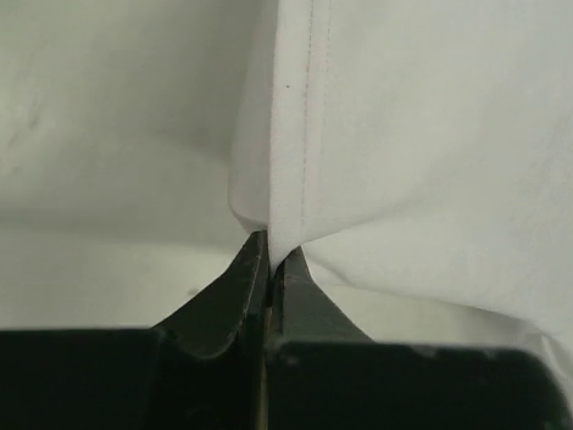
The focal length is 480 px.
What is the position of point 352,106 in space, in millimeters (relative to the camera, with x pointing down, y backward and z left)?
(-56, -245, -34)

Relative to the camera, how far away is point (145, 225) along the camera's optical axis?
24.5cm

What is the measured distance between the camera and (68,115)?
0.701ft

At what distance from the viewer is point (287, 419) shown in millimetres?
31

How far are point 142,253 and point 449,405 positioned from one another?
0.759ft

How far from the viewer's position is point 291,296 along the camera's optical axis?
9.5 centimetres

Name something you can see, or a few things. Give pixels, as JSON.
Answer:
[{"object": "white t-shirt", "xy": [306, 77]}]

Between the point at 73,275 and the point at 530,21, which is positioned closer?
the point at 73,275

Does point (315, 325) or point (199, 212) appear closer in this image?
point (315, 325)

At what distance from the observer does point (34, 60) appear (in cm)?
20.2

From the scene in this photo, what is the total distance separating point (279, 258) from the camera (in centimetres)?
12.0

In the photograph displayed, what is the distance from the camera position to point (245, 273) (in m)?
0.109

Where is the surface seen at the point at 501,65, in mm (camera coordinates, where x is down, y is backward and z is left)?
(-103, -322, -148)

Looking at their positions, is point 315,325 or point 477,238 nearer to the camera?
point 315,325

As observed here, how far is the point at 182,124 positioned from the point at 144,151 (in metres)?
0.025

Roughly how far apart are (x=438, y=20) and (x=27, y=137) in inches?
9.05

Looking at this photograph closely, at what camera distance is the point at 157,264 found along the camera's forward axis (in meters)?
0.253

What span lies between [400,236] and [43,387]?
0.269 meters
